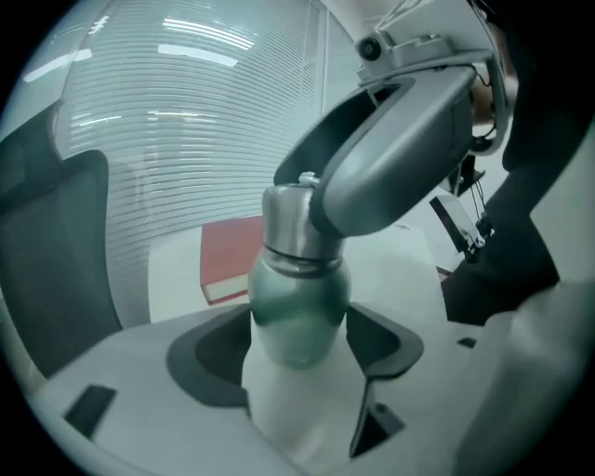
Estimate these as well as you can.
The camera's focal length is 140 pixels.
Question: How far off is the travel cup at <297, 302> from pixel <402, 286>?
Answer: 21.6 centimeters

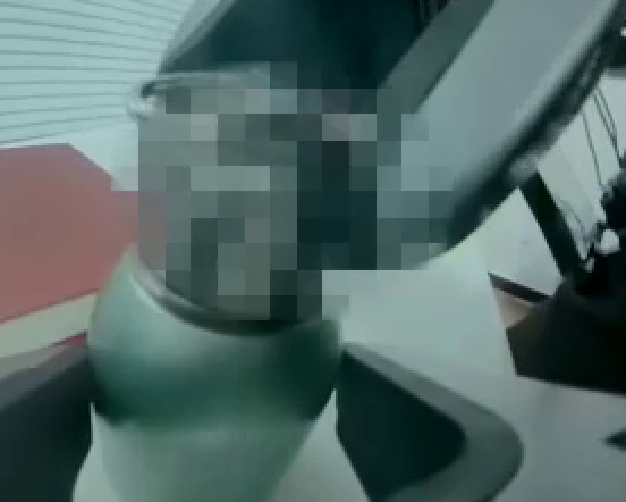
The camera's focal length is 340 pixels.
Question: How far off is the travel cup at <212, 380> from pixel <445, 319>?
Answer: 24.1 centimeters

